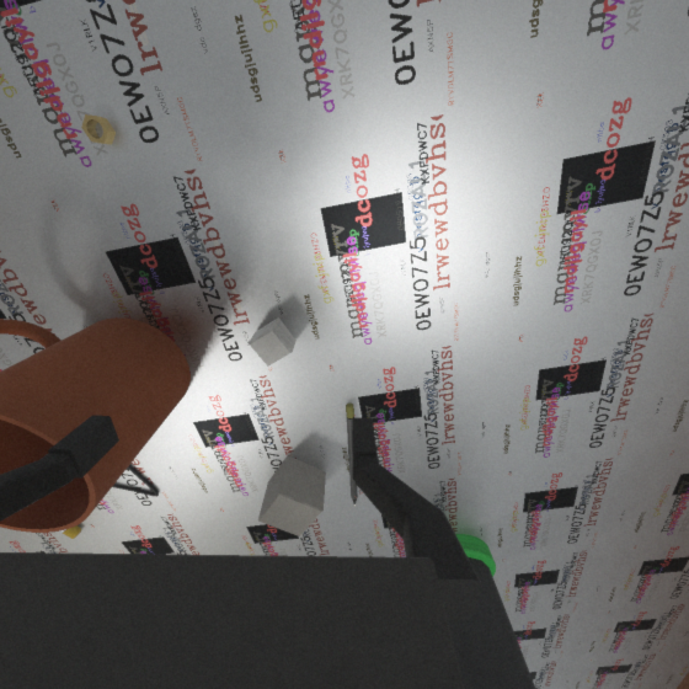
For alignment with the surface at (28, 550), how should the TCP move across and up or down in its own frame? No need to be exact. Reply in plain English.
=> Correction is 33 cm to the left and 28 cm down.
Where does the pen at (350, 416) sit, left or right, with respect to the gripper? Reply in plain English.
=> Hmm, right.
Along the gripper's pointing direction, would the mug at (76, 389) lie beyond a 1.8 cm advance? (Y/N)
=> Y
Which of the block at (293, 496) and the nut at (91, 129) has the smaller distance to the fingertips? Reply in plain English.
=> The block is the closer one.
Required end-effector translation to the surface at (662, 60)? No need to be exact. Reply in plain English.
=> Go 22 cm to the right, 16 cm up and 11 cm forward.
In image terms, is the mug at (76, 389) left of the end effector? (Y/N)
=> Y
